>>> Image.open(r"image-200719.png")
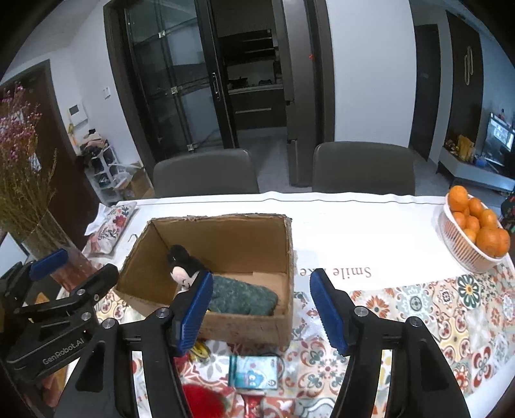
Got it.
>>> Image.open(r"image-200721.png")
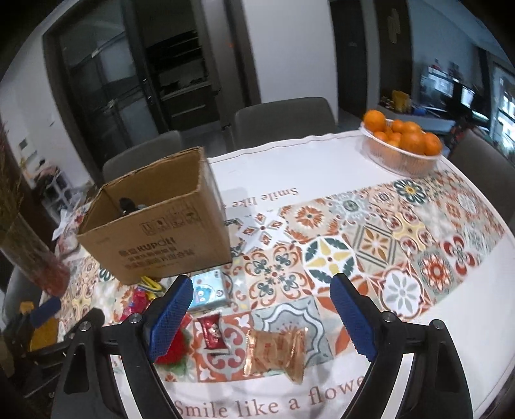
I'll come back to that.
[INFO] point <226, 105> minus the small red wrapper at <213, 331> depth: 114 centimetres
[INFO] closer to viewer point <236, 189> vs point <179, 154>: Point <179, 154>
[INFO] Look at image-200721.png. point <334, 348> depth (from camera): 21 centimetres
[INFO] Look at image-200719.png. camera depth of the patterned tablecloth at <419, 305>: 26 centimetres
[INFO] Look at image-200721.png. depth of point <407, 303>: 22 centimetres
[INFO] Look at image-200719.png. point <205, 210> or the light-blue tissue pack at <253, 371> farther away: Point <205, 210>
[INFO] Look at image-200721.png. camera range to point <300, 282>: 28 centimetres
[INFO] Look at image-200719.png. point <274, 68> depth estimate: 254 centimetres
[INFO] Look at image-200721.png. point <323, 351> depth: 21 centimetres
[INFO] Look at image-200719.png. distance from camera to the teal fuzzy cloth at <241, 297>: 25 centimetres
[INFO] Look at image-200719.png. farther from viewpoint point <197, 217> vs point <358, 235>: Point <358, 235>
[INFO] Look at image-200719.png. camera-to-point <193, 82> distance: 109 centimetres
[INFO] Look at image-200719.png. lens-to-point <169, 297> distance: 33 centimetres
